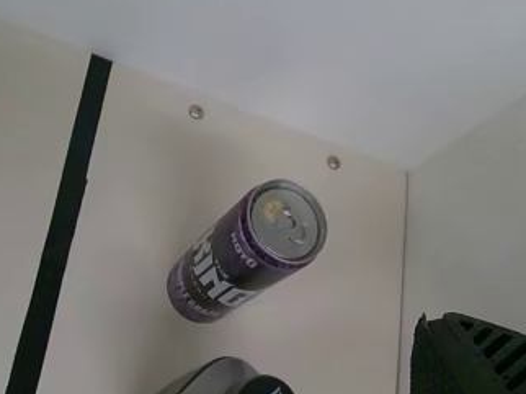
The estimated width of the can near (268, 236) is 2 inches.
